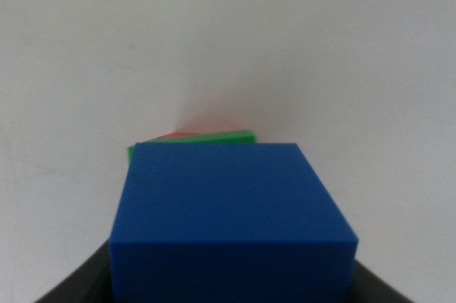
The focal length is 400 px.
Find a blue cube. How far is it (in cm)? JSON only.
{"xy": [234, 239], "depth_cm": 8.3}
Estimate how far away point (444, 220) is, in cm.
24.8
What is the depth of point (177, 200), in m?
0.095
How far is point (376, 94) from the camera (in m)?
0.244
